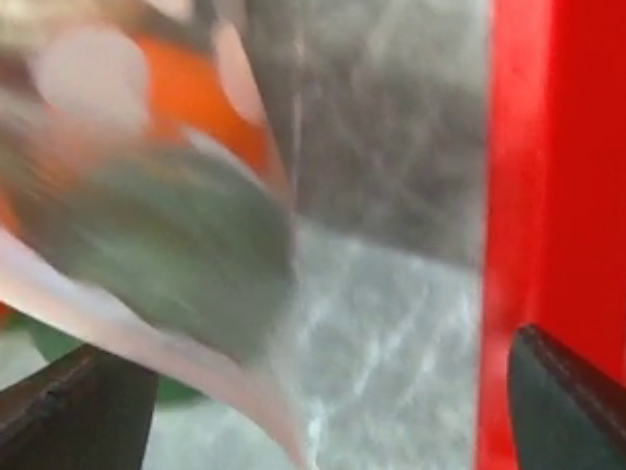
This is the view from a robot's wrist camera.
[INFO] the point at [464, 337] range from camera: 27.3 centimetres
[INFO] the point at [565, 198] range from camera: 17.5 centimetres
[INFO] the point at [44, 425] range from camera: 9.9 centimetres
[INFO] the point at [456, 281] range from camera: 26.9 centimetres
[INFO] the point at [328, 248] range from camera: 29.4 centimetres
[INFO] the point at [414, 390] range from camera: 28.9 centimetres
